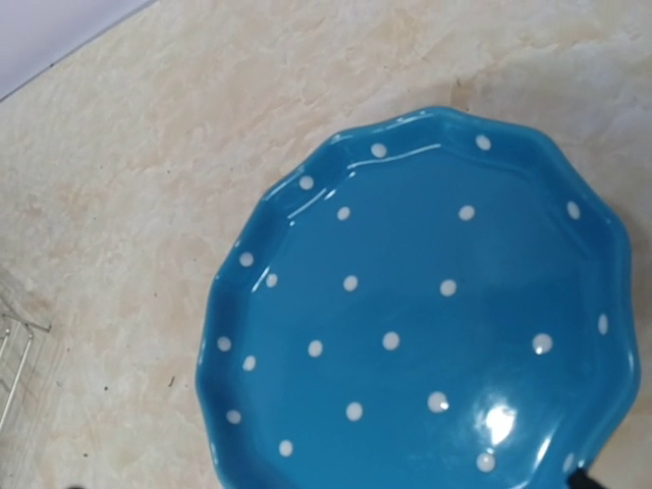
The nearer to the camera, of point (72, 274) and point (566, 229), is point (566, 229).
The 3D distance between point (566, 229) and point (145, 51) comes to 46.6 centimetres.
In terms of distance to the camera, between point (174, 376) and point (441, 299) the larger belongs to point (174, 376).
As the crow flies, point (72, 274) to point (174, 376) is 17.7 centimetres.
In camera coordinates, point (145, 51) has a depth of 50.4 centimetres.
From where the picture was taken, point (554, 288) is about 17.8 centimetres away.
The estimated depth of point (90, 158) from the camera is 50.0 centimetres.
